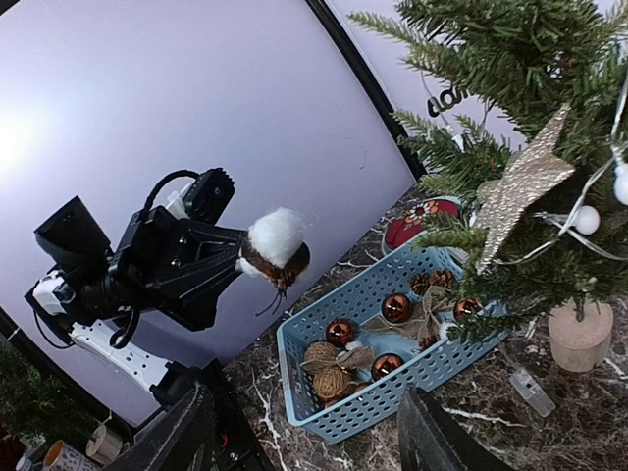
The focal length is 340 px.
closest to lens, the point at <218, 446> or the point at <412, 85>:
point at <218, 446>
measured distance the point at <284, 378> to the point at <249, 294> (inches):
13.2
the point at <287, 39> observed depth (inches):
27.7
